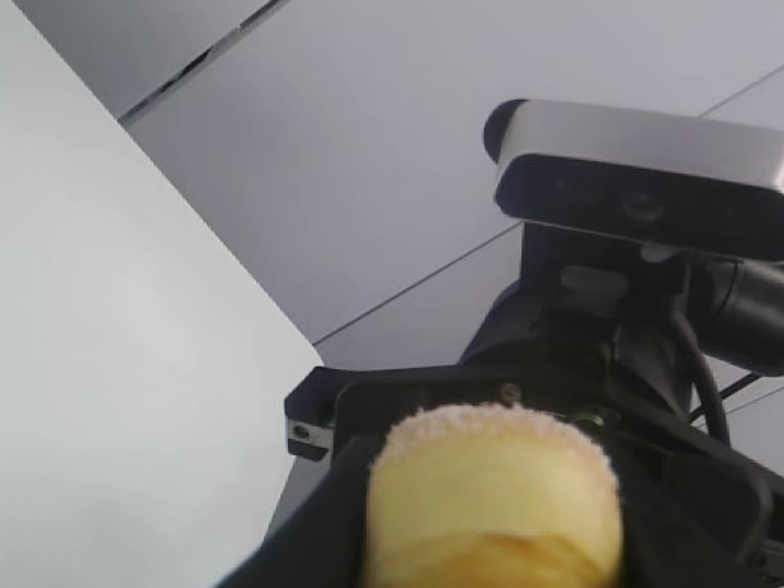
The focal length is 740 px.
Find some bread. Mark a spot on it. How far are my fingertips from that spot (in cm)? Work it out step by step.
Where the fingertips would meet: at (484, 493), depth ~ 12.0 cm
Bread: at (493, 534), depth ~ 7.9 cm
Forward = object depth - fingertip depth = 7.9 - 12.0 = -4.1 cm
Right of the fingertips ~ 0.0 cm
Down from the fingertips ~ -0.7 cm
Distance = sqrt(forward**2 + right**2 + down**2) = sqrt((-4.1)**2 + 0.0**2 + (-0.7)**2) = 4.2 cm
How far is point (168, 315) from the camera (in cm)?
57.3
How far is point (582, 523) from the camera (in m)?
0.08
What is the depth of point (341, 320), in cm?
94.3
